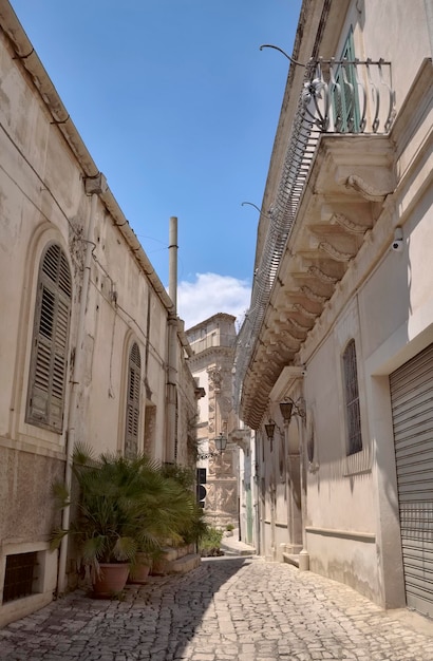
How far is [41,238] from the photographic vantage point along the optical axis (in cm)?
702

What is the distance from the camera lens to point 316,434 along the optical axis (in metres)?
10.7

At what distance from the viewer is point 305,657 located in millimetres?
5004

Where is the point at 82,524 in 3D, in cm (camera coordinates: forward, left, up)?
(757, 158, -229)

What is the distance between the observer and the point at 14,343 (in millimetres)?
6324

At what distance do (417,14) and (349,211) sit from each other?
6.87ft

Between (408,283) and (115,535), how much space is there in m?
4.32

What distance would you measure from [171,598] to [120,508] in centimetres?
140

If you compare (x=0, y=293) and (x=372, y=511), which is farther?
(x=372, y=511)

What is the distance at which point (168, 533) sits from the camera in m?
7.66

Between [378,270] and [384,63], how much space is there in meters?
2.07

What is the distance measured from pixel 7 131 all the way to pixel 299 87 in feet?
17.6

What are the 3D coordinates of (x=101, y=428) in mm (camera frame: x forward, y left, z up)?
(9391, 1676, -1429)

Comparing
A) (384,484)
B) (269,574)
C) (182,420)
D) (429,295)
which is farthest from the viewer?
(182,420)

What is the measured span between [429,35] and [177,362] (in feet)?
39.0

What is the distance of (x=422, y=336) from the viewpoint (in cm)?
554

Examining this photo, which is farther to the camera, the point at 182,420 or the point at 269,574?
the point at 182,420

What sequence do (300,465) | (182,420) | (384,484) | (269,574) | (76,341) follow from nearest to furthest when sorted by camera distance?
1. (384,484)
2. (76,341)
3. (269,574)
4. (300,465)
5. (182,420)

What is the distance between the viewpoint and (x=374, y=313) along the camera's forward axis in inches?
279

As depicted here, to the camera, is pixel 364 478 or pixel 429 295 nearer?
pixel 429 295

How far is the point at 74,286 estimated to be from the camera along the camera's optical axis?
814 cm

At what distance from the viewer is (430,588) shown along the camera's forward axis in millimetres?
5754

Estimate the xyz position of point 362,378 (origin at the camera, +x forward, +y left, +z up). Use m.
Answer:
(7.60, -1.73, -0.57)
